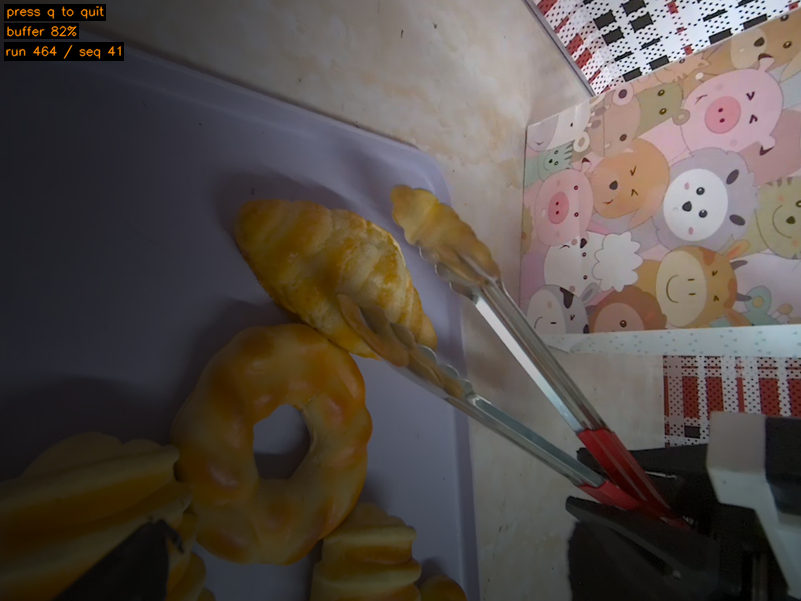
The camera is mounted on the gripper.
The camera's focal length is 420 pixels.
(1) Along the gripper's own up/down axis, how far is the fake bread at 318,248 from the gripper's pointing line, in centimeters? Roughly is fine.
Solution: up by 2
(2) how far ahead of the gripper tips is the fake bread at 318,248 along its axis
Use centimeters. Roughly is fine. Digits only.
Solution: 13
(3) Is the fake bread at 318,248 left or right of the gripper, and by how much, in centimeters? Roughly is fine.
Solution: left by 2
